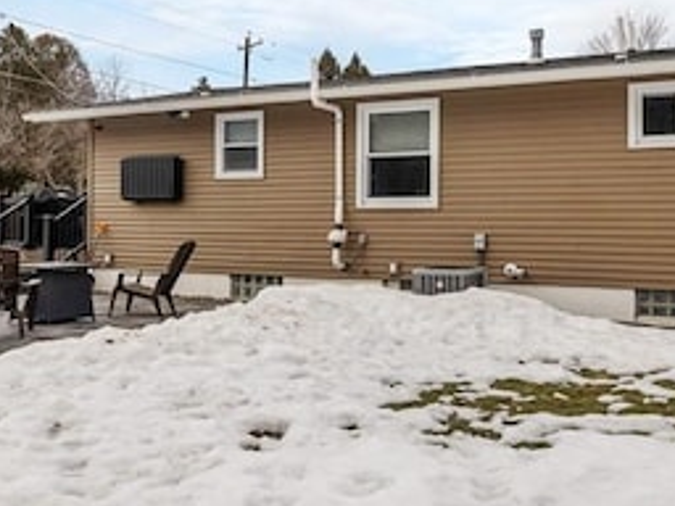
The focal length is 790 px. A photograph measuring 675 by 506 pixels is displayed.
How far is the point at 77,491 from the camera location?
10.0 ft

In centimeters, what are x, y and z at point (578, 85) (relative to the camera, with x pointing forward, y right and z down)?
(886, 277, -190)

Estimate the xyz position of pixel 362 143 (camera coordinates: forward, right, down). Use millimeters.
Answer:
(10256, 356, -1414)

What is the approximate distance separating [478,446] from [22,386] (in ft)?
8.91

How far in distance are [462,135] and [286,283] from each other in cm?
311

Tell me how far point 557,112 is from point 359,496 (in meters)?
7.04

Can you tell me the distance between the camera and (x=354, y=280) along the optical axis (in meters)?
10.3

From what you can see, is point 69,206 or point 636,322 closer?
point 636,322

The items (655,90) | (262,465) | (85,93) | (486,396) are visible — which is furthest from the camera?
(85,93)

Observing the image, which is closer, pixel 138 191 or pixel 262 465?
pixel 262 465

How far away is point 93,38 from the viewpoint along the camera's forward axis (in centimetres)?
2794

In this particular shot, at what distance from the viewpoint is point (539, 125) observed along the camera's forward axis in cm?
910

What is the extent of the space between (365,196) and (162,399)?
6.23m

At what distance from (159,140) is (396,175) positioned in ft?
12.6

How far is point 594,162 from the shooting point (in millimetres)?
8808

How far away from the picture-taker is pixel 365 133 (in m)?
10.3

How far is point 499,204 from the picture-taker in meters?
9.35

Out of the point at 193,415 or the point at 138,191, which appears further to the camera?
the point at 138,191

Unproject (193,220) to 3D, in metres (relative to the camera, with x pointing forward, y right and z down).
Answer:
(11.52, -2.01, -0.47)

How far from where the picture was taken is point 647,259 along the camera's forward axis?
28.0ft

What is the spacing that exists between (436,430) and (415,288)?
16.8 feet

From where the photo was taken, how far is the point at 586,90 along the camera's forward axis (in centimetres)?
882

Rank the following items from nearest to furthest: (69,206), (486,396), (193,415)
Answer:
(193,415) → (486,396) → (69,206)
